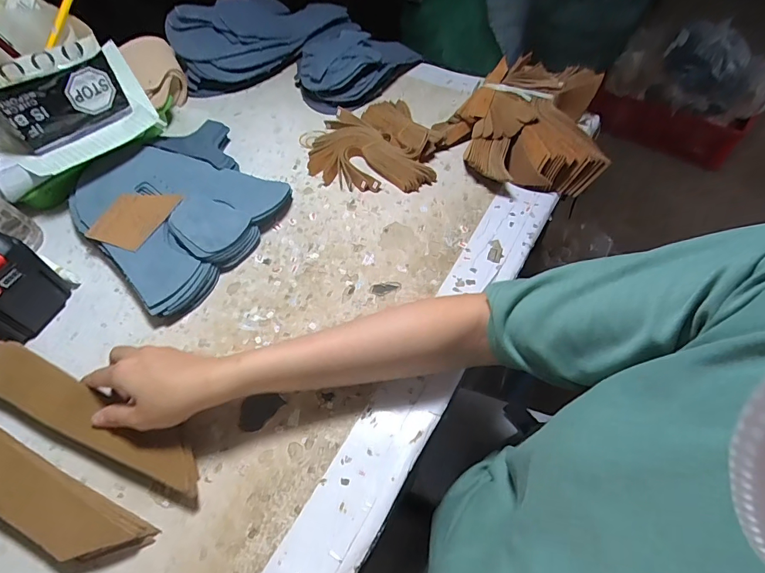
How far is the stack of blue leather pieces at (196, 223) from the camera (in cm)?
51.6
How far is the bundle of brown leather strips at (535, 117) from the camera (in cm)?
56.7
